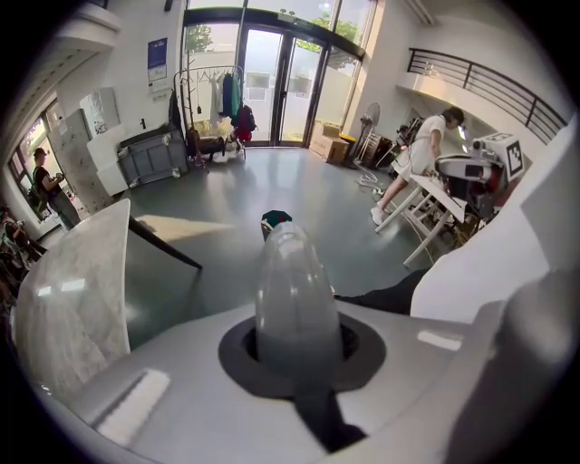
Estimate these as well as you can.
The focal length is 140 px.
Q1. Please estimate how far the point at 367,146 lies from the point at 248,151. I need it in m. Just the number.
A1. 2.61

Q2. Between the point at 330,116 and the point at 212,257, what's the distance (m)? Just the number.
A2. 3.49

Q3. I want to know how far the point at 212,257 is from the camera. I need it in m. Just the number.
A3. 0.95

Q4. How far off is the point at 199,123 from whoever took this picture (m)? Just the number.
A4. 1.57

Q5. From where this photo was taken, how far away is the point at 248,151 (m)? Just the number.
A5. 2.34

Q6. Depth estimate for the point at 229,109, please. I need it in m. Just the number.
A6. 1.42

